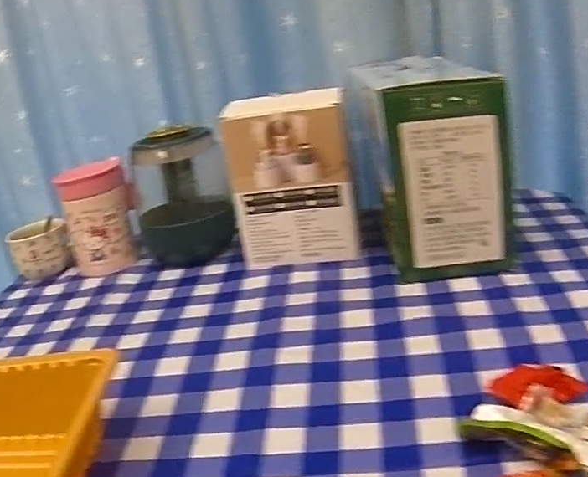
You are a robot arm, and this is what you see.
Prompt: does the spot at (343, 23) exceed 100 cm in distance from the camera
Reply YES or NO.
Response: NO.

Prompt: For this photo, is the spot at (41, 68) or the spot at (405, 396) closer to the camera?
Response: The spot at (405, 396).

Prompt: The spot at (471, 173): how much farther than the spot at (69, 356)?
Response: About 12.2 cm.

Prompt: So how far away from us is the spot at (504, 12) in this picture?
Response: About 76.5 cm.

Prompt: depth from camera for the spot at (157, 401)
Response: About 50.3 cm.

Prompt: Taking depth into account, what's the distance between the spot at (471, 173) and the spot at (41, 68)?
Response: About 83.5 cm.

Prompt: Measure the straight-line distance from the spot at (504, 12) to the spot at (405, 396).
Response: About 55.6 cm.

